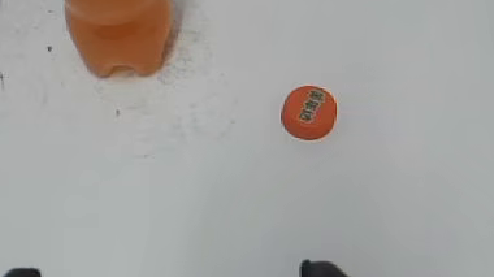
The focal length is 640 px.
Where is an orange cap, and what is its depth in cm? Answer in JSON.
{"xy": [310, 112], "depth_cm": 34.1}
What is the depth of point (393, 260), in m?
0.314
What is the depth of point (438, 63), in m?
0.364
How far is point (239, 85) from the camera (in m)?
0.364
